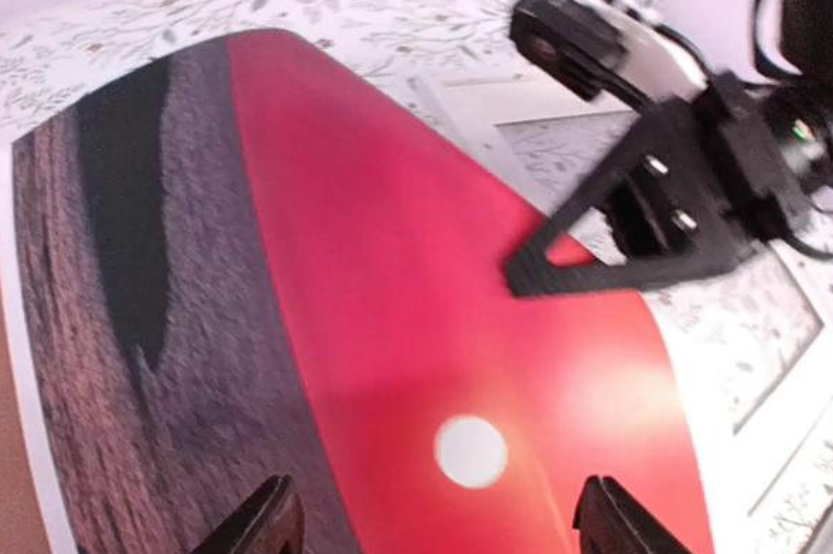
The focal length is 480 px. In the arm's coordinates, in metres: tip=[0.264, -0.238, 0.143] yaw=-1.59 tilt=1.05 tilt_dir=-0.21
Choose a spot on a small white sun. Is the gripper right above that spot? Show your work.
Small white sun: pixel (470, 448)
Spot straight below the gripper: (351, 520)
Error right in the image ≈ 0.029 m
Error up in the image ≈ 0.024 m
Image right, in the arm's axes = (cos(yaw), sin(yaw)) = (cos(-1.59), sin(-1.59)) = (-0.019, -1.000)
Image up, in the arm's axes = (-sin(yaw), cos(yaw)) = (1.000, -0.019)
Move = error right × image right + error up × image up = 0.029 × (-0.019, -1.000) + 0.024 × (1.000, -0.019) = (0.023, -0.029) m
New position = tip + move = (0.264, -0.238) + (0.023, -0.029) = (0.287, -0.267) m
Length of the move = √(0.023² + (-0.029)²) = 0.037 m
Lined up (within 0.02 m)? 0.037 ≥ 0.02, so no
